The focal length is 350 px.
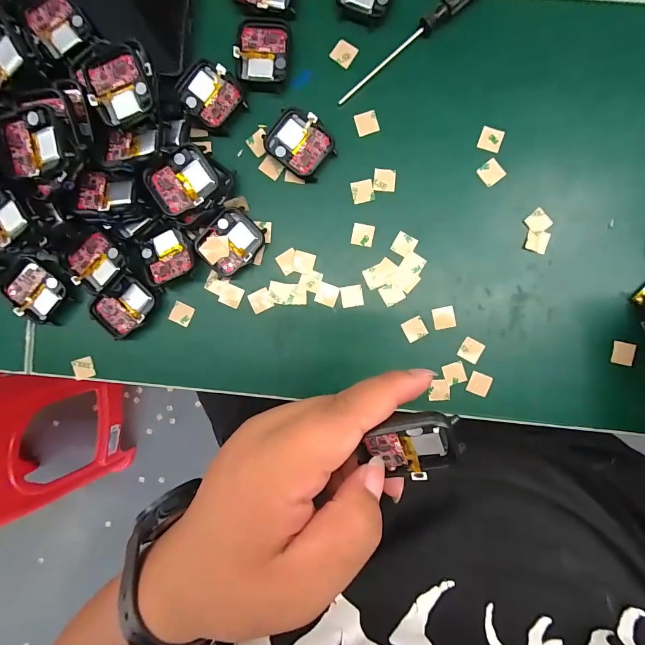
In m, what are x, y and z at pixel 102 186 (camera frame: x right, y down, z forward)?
(-0.146, -0.090, 0.231)

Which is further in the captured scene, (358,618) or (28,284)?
(28,284)

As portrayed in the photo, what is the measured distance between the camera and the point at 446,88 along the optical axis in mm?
243

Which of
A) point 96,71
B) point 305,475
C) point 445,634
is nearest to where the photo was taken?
point 305,475

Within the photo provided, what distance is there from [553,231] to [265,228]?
0.674 ft

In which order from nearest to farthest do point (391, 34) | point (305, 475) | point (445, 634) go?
point (305, 475) → point (445, 634) → point (391, 34)

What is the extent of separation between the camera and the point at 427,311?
0.829 feet

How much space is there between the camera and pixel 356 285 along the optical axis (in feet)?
0.831

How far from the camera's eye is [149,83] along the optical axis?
22.2 cm

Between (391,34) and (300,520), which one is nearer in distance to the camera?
(300,520)

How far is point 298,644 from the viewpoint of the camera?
17.1 centimetres

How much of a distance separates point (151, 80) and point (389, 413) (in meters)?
0.249

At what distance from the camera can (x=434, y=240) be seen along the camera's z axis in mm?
252

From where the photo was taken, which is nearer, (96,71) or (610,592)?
(610,592)

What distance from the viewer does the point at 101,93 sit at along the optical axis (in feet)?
0.727

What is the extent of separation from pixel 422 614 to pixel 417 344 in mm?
156

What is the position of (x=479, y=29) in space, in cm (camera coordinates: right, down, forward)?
(10.9, -20.3, 24.1)

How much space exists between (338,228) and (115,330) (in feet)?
0.582

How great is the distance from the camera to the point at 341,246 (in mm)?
252

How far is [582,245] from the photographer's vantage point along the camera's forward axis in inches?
9.87

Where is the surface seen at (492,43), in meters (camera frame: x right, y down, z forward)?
(0.118, -0.194, 0.242)

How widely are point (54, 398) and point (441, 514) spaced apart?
31.19 inches

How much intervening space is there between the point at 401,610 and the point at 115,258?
0.895 ft
